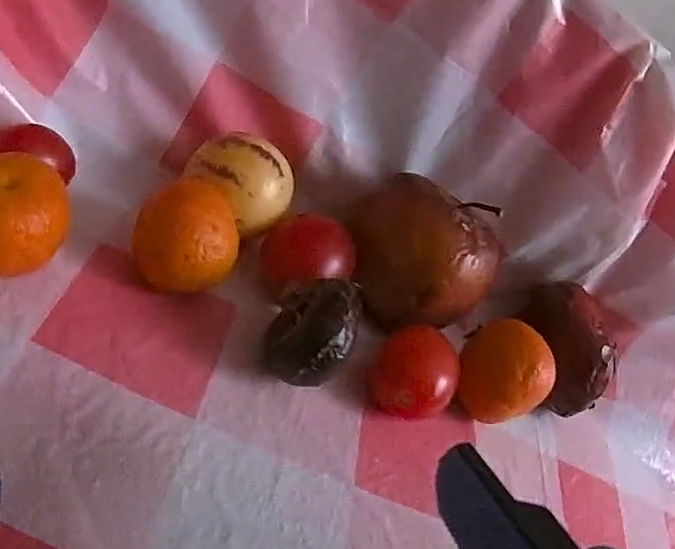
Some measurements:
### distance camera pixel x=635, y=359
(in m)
That's 0.289 metres.

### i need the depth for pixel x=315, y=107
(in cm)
Close to 22.5 centimetres.

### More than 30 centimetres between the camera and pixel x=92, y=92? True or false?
False.

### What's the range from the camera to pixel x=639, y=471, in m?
0.271 metres, roughly.

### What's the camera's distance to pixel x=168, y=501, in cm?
Close to 13.0 centimetres.

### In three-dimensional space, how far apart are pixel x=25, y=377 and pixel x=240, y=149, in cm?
That's roughly 11.5 centimetres.

